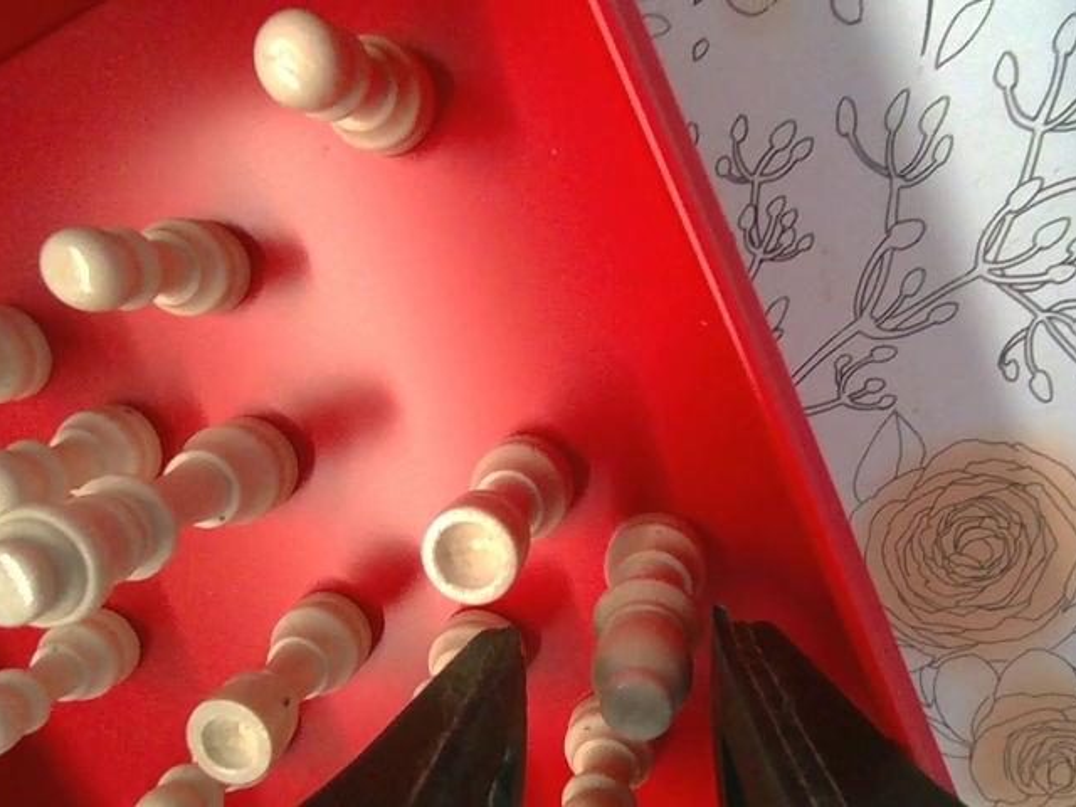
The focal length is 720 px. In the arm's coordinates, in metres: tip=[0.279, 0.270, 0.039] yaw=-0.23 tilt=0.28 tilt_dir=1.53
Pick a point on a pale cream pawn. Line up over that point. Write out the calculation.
Pale cream pawn: at (63, 550)
Going straight down, the gripper lands at: (633, 666)
Offset right in the image: about -0.064 m
Offset up in the image: about 0.021 m
Image right, in the arm's axes = (cos(yaw), sin(yaw)) = (cos(-0.23), sin(-0.23)) = (0.974, -0.228)
Image up, in the arm's axes = (-sin(yaw), cos(yaw)) = (0.228, 0.974)
Move = offset right * image right + offset up * image up = -0.064 * (0.974, -0.228) + 0.021 * (0.228, 0.974) = (-0.058, 0.035) m
New position = tip + move = (0.279, 0.270) + (-0.058, 0.035) = (0.221, 0.305) m
Distance to move = sqrt((-0.058)^2 + 0.035^2) = 0.068 m
Lined up before moving (within 0.02 m)? 0.068 >= 0.02, so no
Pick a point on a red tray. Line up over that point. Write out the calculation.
Red tray: at (503, 290)
Going straight down, the gripper lands at: (633, 666)
Offset right in the image: about -0.022 m
Offset up in the image: about 0.049 m
Image right, in the arm's axes = (cos(yaw), sin(yaw)) = (cos(-0.23), sin(-0.23)) = (0.974, -0.228)
Image up, in the arm's axes = (-sin(yaw), cos(yaw)) = (0.228, 0.974)
Move = offset right * image right + offset up * image up = -0.022 * (0.974, -0.228) + 0.049 * (0.228, 0.974) = (-0.010, 0.053) m
New position = tip + move = (0.279, 0.270) + (-0.010, 0.053) = (0.269, 0.323) m
Distance to move = sqrt((-0.010)^2 + 0.053^2) = 0.054 m
Lined up before moving (within 0.02 m)? 0.054 >= 0.02, so no
